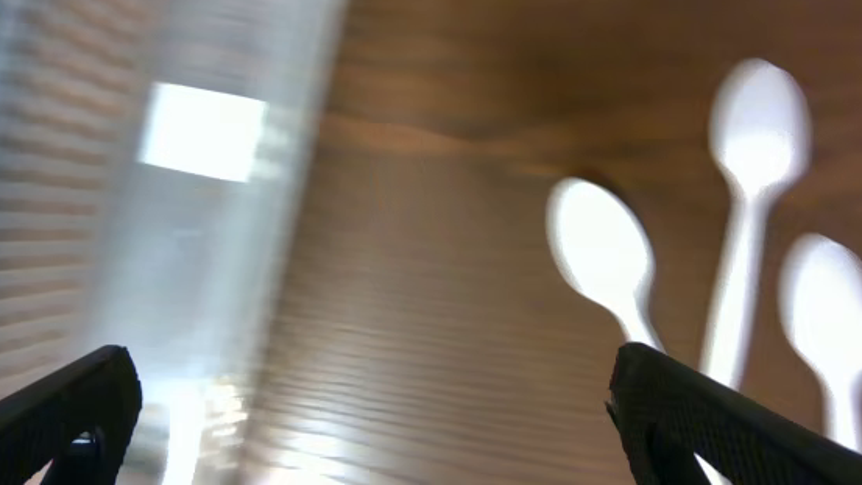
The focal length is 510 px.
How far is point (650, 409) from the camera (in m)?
0.086
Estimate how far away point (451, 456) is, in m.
0.248
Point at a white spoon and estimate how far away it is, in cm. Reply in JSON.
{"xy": [825, 287], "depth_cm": 23.0}
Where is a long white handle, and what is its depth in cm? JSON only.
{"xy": [731, 314], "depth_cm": 23.5}
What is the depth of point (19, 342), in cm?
27.7
